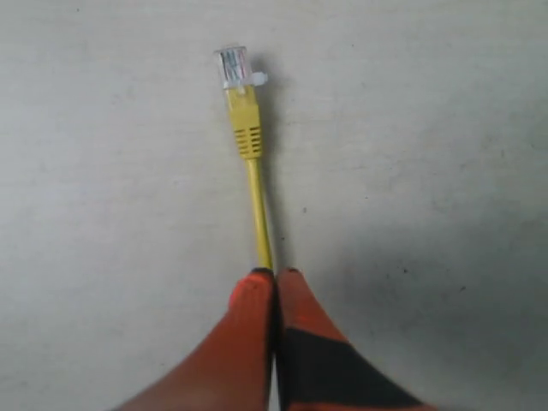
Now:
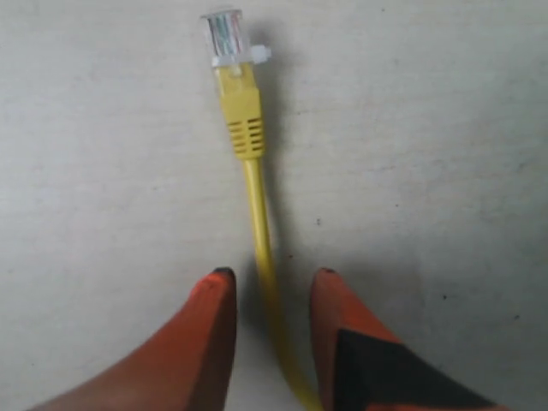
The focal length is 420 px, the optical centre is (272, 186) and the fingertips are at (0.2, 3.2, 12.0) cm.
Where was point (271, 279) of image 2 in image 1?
[267, 259]
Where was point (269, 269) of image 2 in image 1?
[265, 250]
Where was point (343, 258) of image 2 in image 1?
[323, 240]
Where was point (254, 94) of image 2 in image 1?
[255, 109]
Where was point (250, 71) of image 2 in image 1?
[252, 91]
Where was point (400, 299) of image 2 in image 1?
[369, 273]
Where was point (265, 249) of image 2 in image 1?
[263, 234]
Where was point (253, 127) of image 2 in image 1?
[253, 133]
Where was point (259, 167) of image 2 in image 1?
[258, 165]
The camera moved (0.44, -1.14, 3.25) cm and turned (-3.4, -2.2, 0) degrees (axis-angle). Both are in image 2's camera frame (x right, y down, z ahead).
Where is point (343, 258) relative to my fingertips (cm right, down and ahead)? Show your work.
Same point in image 1: (323, 240)
Lens distortion: small
Without the rotation = (323, 240) rotated by (3.4, 2.2, 0) degrees = (339, 215)
Shift in y = 215 - 258 = -43 px
Pixels from centre = 215 - 186 = 29 px
Depth = (focal length * move down - pixels from centre * move ahead) / shift = (420 * (-1.14) - 29 * 3.25) / (-43) = (-478.8 - 94.25) / (-43) = -573.05 / (-43) = 13.3 cm
Right of the camera = (x - centre x) * depth / focal length = (343 - 272) * 13.3 / 420 = 2.2 cm
Down from the camera = (y - centre y) * depth / focal length = (258 - 186) * 13.3 / 420 = 2.3 cm
Offset = (right, down, depth) - fingertips = (2.2, 2.3, 13.3) - (0.2, 3.2, 12.0) = (2.0, -0.9, 1.3) cm
Would closing now pinch that exact spot? no
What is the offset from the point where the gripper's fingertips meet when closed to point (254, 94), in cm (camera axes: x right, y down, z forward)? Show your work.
Same point in image 1: (255, 109)
Lens distortion: small
Without the rotation = (255, 109) rotated by (3.4, 2.2, 0) degrees = (271, 83)
Shift in x = 271 - 254 = 17 px
Pixels from centre = 271 - 272 = -1 px
Depth = (focal length * move right - pixels from centre * move ahead) / shift = (420 * 0.44 - (-1) * 3.25) / 17 = (184.8 - (-3.25)) / 17 = 188.05 / 17 = 11.1 cm
Right of the camera = (x - centre x) * depth / focal length = (254 - 272) * 11.1 / 420 = -0.5 cm
Down from the camera = (y - centre y) * depth / focal length = (94 - 186) * 11.1 / 420 = -2.4 cm
Offset = (right, down, depth) - fingertips = (-0.5, -2.4, 11.1) - (0.2, 3.2, 12.0) = (-0.7, -5.6, -0.9) cm
Would closing now pinch that exact spot? no
